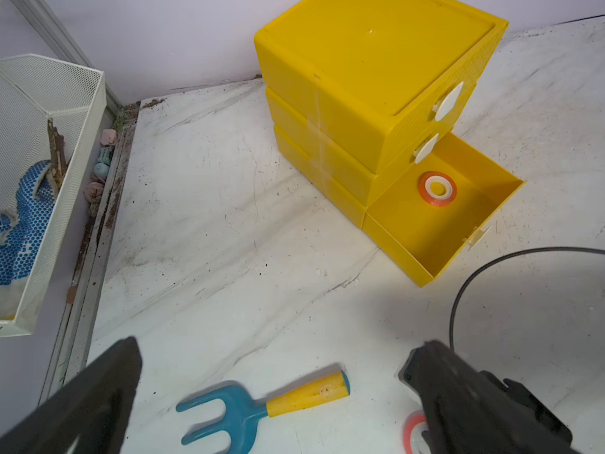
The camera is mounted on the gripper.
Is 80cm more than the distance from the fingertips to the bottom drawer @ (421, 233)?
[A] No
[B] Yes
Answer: [B] Yes
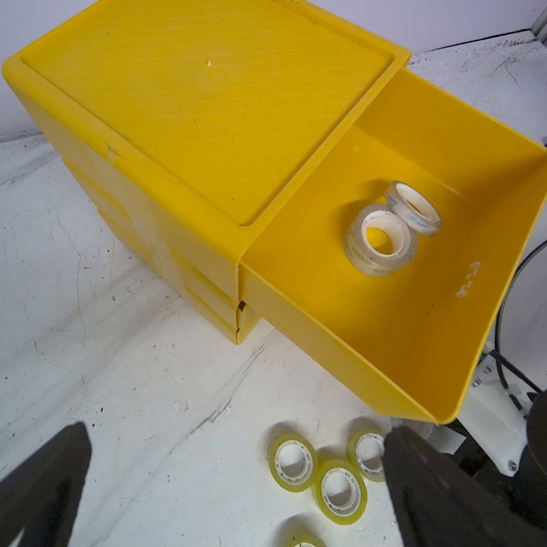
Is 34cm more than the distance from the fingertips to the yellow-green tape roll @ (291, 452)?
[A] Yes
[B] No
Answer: [A] Yes
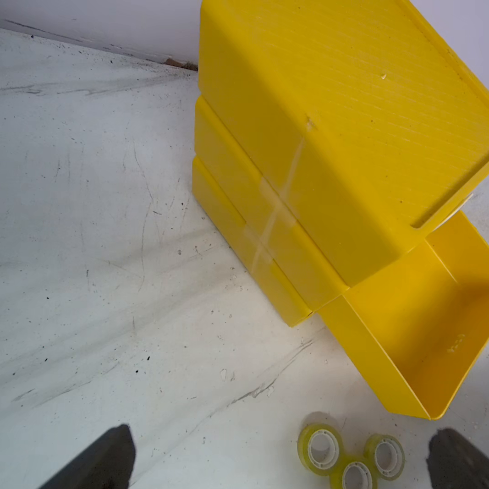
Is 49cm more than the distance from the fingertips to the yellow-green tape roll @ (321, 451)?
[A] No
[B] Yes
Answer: [B] Yes
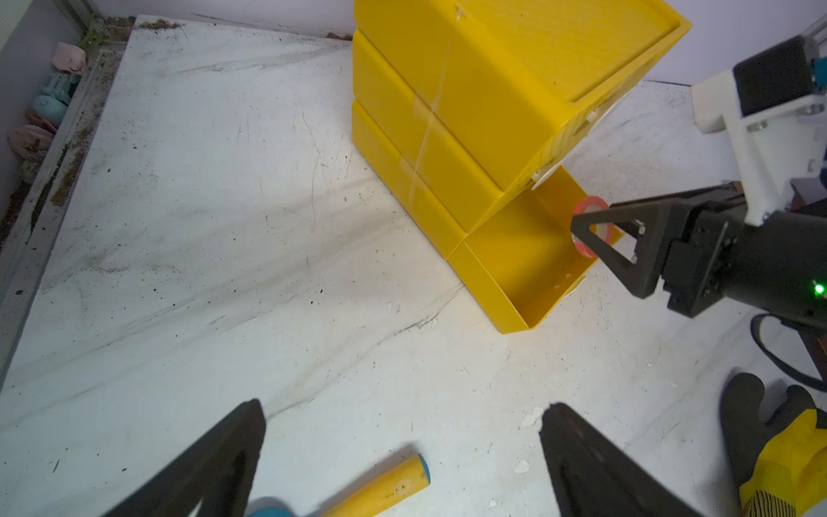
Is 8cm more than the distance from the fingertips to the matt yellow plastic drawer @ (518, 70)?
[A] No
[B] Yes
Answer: [A] No
